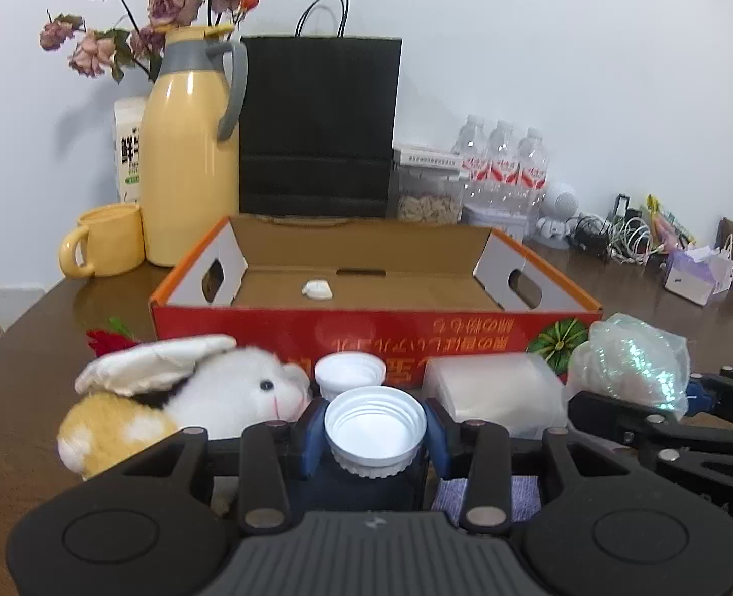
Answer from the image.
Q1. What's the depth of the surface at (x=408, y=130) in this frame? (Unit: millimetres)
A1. 642 mm

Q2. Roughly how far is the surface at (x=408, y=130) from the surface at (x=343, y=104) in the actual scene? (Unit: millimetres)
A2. 170 mm

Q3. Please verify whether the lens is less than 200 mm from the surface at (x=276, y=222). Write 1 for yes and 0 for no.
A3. 0

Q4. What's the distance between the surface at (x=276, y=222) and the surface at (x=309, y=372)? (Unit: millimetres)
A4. 230 mm

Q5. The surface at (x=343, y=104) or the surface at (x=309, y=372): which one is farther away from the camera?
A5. the surface at (x=343, y=104)

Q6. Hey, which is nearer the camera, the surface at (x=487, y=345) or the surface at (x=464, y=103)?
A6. the surface at (x=487, y=345)

